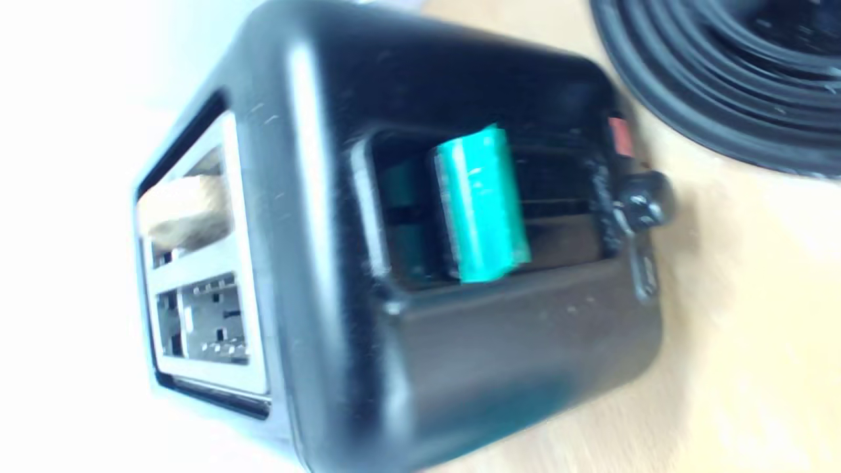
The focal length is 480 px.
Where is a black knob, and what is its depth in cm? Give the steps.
Position in the image: (646, 196)
Edge pixels: (620, 208), (673, 192)
Size in pixels = sqrt((673 - 620)**2 + (208 - 192)**2) = 55 px
Actual size ~ 3.2 cm
Depth = focal length * actual size / size in pixels = 480 * 3.2 / 55 = 27.9 cm
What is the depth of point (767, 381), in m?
0.295
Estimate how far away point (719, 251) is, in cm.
31.5
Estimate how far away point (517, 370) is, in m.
0.215
